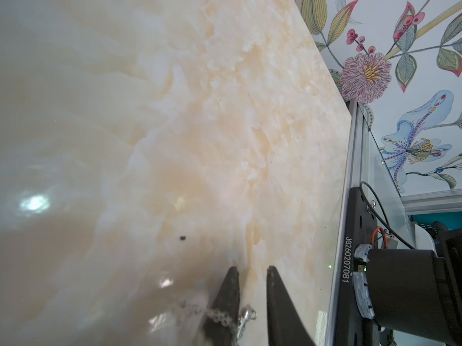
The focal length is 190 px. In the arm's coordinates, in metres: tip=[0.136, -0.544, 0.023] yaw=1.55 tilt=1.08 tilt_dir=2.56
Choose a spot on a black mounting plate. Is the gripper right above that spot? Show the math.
Black mounting plate: at (350, 234)
Where the gripper would land: (237, 275)
Offset right in the picture ≈ 0.149 m
Offset up in the picture ≈ 0.026 m
Picture right, in the arm's axes = (cos(yaw), sin(yaw)) = (cos(1.55), sin(1.55)) = (0.021, 1.000)
Picture up, in the arm's axes = (-sin(yaw), cos(yaw)) = (-1.000, 0.021)
Move = offset right · picture right + offset up · picture up = 0.149 · (0.021, 1.000) + 0.026 · (-1.000, 0.021) = (-0.023, 0.150) m
Goal = tip + move = (0.136, -0.544) + (-0.023, 0.150) = (0.113, -0.394) m
Distance to move = √((-0.023)² + 0.150²) = 0.152 m
Lined up (within 0.02 m)? 0.152 ≥ 0.02, so no
